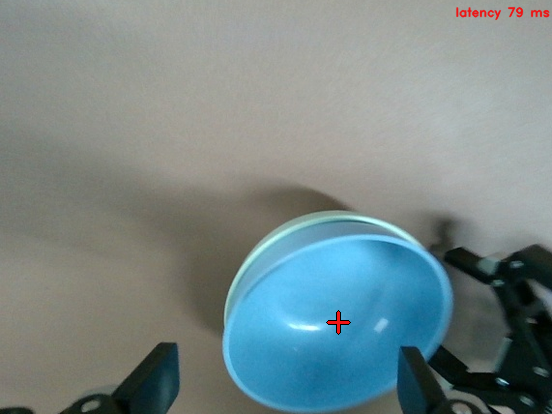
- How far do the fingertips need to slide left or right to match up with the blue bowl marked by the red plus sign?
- 2.9 centimeters to the right
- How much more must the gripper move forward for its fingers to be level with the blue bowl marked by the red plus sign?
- ~10.8 centimeters
